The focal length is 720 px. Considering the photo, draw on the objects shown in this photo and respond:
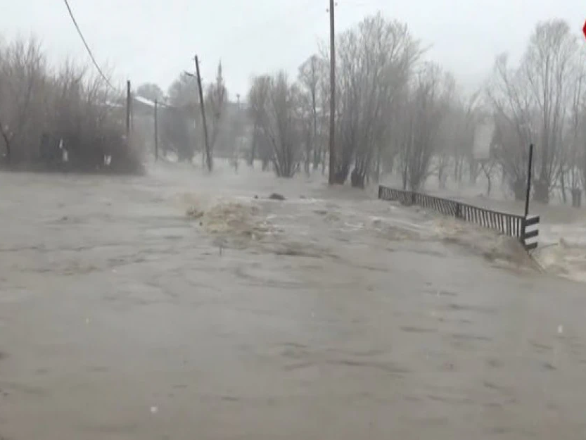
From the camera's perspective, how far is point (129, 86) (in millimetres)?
54002

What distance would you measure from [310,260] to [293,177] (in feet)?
141

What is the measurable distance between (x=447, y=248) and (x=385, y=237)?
1.63 m

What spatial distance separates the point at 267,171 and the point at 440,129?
2436cm

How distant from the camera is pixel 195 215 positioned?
17988 mm

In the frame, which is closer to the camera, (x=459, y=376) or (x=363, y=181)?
(x=459, y=376)

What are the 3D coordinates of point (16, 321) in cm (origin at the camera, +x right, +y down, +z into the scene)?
(-275, 101, 702)

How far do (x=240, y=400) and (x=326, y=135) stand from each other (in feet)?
159

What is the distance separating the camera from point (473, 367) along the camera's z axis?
21.3 ft

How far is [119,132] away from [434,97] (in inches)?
782

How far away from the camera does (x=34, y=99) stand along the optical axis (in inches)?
1624

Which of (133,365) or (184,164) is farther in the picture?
(184,164)

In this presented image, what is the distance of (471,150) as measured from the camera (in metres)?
48.9

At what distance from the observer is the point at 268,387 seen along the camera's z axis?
554cm

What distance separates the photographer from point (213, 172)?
5680 cm

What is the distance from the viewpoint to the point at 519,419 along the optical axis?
526 centimetres

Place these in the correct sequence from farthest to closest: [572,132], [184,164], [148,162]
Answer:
1. [184,164]
2. [148,162]
3. [572,132]

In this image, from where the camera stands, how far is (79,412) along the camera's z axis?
185 inches

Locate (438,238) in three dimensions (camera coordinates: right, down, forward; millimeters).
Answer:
(3403, 428, 17085)

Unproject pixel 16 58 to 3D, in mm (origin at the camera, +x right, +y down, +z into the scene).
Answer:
(-16366, -9546, 41860)

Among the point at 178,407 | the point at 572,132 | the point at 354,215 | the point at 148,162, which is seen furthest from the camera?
the point at 148,162

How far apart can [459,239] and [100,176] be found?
91.0 ft

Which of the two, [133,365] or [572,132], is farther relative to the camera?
[572,132]
